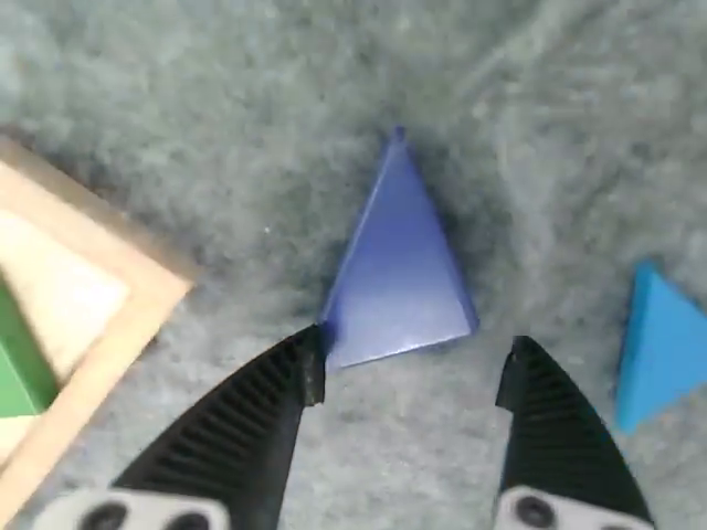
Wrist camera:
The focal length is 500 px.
Question: From the camera, how far is the dark blue triangle at 398,265? Round it.
Answer: 11 centimeters

Question: Which is farther out, the spot at 160,123 or the spot at 57,451?
Answer: the spot at 57,451

Question: Please determine whether the spot at 679,342 is closer to the camera than the spot at 655,65.
Answer: no

